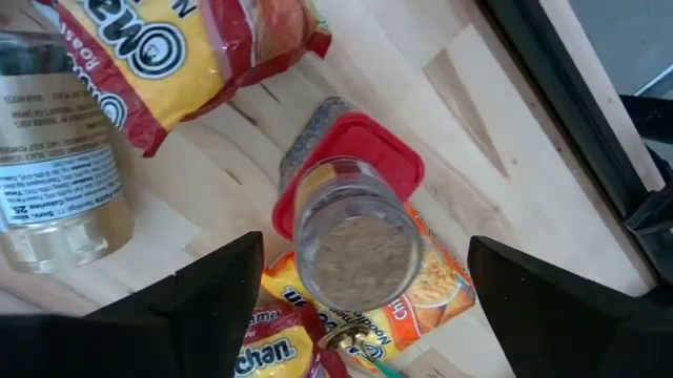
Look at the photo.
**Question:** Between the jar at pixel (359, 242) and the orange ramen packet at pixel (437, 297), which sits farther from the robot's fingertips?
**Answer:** The orange ramen packet.

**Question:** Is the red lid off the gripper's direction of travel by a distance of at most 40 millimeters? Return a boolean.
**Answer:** True

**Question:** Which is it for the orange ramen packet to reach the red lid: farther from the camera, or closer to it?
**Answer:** Closer.

